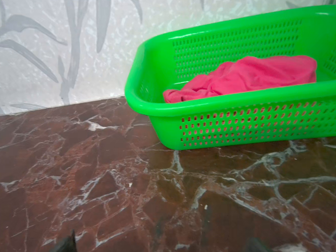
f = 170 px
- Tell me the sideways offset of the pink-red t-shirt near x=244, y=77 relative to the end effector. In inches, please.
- 5.4 inches right
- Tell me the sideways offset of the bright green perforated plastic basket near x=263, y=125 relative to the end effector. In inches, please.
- 5.2 inches right
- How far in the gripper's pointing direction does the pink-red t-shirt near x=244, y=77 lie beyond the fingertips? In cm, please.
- 21.7 centimetres
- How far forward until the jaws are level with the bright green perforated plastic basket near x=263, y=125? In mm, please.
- 134 millimetres
